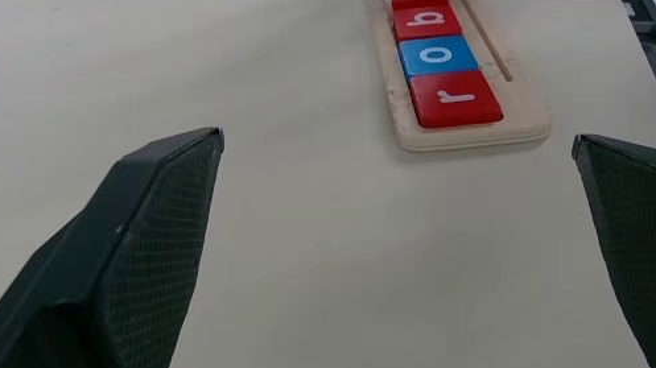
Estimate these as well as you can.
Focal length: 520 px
**If this photo were printed mirror-reversed across a two-page spread, which page would the red tile at x=459, y=99 be on, left or right?
A. left
B. right**
A.

**Where should a robot be, left or right of the blue block at x=442, y=54, to push it away from the side edge of the picture it's nearest?
A. right
B. left**
A.

**Does the blue block at x=442, y=54 fall inside the right half of the frame?
A. yes
B. no**
A.

**Is the red tile at x=459, y=99 closer to the image's right edge than to its left edge?
A. yes
B. no**
A.

